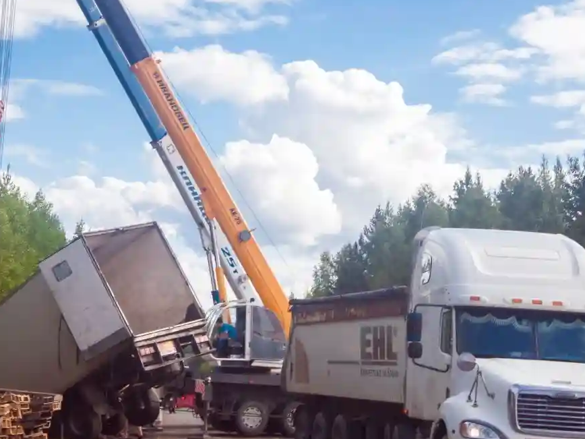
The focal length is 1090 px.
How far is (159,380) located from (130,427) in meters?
4.57

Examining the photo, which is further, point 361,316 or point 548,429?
point 361,316

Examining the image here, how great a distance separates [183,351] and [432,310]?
1092 centimetres

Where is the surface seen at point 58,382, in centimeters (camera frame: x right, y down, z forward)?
(-518, 363, 2385)

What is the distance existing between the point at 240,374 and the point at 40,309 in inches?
293

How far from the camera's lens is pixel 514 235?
15.8 meters

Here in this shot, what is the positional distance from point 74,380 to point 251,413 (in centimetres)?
752

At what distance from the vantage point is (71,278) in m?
23.2

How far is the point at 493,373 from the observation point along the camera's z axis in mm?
13824

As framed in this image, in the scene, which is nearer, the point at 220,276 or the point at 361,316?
the point at 361,316

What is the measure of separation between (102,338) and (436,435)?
10.5 m

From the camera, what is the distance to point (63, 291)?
914 inches

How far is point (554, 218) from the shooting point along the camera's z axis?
71363 mm

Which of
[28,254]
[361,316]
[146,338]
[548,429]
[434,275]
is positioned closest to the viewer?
[548,429]

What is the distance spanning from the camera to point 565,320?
1471 centimetres

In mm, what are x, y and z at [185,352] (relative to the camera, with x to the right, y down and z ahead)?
(-2506, 3097, 25293)

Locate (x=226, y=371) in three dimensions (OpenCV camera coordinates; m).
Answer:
(-1.77, 4.10, 29.26)

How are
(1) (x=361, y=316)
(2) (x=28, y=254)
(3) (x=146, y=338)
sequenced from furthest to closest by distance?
(2) (x=28, y=254), (3) (x=146, y=338), (1) (x=361, y=316)

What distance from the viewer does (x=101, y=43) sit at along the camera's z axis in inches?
1069

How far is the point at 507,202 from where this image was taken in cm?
7923

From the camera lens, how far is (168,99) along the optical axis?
27162 mm

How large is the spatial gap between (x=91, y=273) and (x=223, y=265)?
5156 millimetres

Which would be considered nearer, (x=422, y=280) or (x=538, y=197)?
(x=422, y=280)
